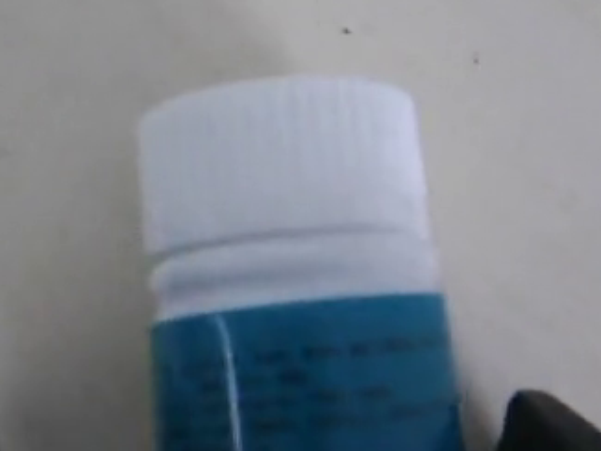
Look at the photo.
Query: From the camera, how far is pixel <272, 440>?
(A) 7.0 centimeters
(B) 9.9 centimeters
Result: B
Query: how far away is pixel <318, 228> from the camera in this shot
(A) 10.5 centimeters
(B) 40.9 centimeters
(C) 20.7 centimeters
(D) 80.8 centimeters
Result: A
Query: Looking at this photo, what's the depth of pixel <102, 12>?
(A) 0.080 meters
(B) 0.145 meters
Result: B
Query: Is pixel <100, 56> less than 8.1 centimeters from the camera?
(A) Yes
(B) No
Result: B
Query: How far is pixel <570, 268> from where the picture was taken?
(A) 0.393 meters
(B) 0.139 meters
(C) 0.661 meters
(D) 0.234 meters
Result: B
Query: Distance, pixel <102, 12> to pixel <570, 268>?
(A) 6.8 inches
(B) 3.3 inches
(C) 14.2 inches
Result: B
